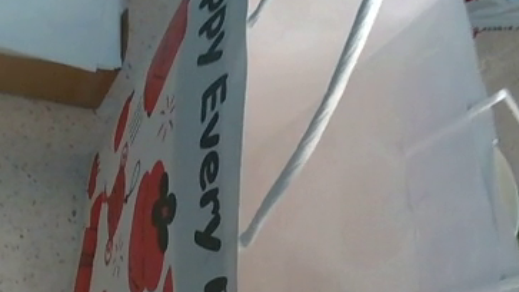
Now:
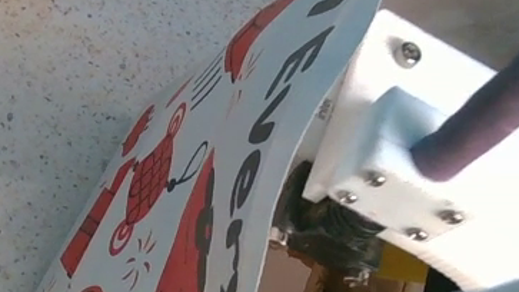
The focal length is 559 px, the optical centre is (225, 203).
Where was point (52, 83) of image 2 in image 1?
hidden
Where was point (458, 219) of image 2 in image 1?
moved
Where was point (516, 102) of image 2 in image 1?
moved
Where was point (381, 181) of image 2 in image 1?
moved
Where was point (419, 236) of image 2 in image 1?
moved
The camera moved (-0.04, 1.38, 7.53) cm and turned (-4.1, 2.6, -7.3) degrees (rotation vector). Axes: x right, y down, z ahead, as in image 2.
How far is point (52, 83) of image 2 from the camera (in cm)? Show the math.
Match in image 1: hidden, so can't triangulate
Depth ≈ 34.7 cm
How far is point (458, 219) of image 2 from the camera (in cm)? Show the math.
Match in image 1: it moved, so can't triangulate
Depth ≈ 10.5 cm
